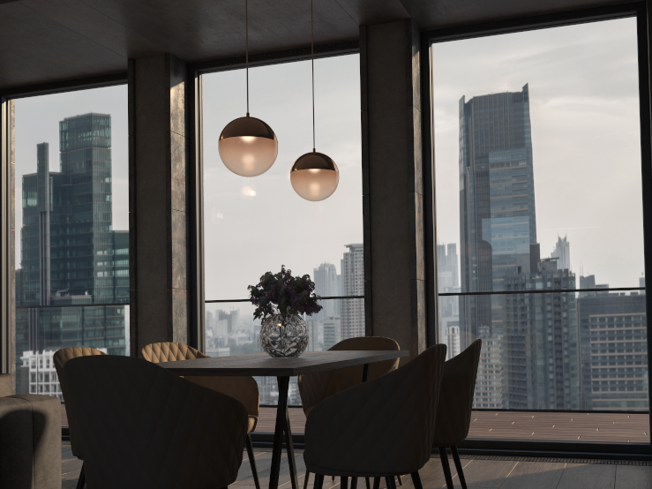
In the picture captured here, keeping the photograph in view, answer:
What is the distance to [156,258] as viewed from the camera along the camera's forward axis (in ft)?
19.9

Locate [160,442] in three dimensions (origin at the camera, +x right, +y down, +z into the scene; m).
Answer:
(-0.50, 0.60, 2.35)

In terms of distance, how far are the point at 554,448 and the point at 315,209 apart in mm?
2437

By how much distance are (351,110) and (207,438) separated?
12.6ft

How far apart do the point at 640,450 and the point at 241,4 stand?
390 cm

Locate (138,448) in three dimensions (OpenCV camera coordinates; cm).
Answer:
(-57, 62, 236)

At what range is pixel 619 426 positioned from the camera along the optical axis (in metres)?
4.98

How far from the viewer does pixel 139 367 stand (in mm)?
2328

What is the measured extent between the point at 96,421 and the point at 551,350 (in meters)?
3.56

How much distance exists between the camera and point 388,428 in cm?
263

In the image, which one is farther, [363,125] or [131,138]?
[131,138]

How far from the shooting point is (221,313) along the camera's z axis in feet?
20.1

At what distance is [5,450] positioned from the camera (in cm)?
356

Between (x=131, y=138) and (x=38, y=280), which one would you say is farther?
(x=38, y=280)

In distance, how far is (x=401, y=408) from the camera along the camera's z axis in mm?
2628

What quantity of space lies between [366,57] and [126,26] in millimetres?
1681

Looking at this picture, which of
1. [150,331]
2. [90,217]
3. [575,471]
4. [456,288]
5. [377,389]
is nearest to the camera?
[377,389]

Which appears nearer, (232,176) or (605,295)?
(605,295)

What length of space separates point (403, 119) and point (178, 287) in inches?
84.2

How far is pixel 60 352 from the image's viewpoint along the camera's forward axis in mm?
3289

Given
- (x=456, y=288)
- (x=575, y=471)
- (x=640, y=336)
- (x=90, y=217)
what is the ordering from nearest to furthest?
1. (x=575, y=471)
2. (x=640, y=336)
3. (x=456, y=288)
4. (x=90, y=217)

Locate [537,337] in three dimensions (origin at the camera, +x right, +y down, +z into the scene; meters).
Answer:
(1.45, 0.63, 5.22)

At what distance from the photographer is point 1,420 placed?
3.56 metres
